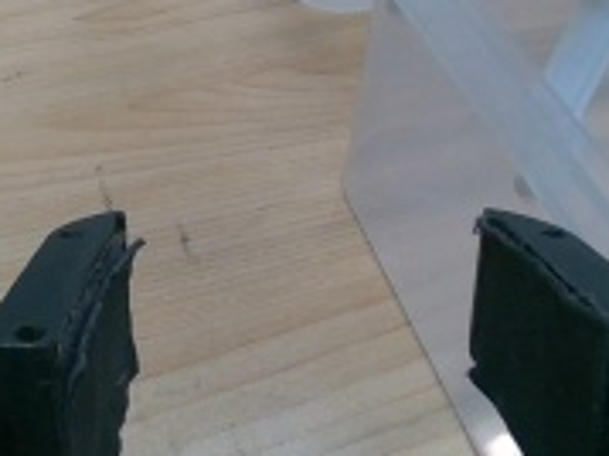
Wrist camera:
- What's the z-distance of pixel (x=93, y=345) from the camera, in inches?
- roughly 3.1 inches
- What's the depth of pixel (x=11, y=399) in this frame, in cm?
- roughly 6.9 centimeters
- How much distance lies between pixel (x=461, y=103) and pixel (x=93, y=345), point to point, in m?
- roughly 0.119 meters
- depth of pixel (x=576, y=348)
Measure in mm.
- roughly 82 millimeters
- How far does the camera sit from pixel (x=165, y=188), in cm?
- roughly 24.7 centimeters
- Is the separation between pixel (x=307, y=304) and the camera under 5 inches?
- no
